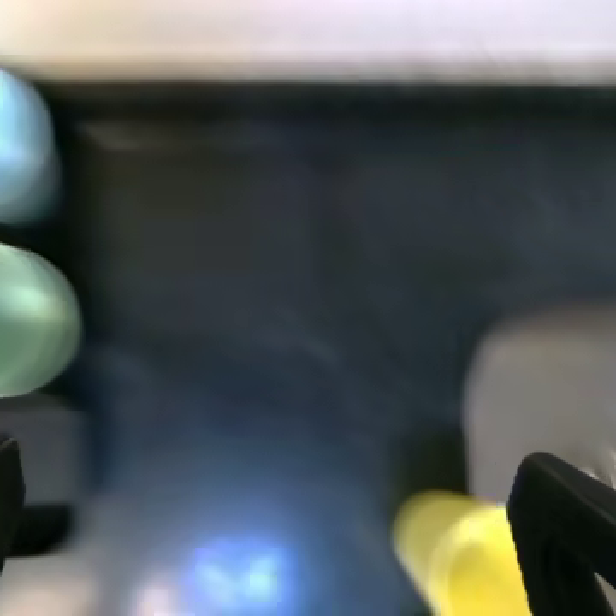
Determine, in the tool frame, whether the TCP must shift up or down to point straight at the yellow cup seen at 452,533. Down.
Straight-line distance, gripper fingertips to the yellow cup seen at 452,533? About 24.1 cm.
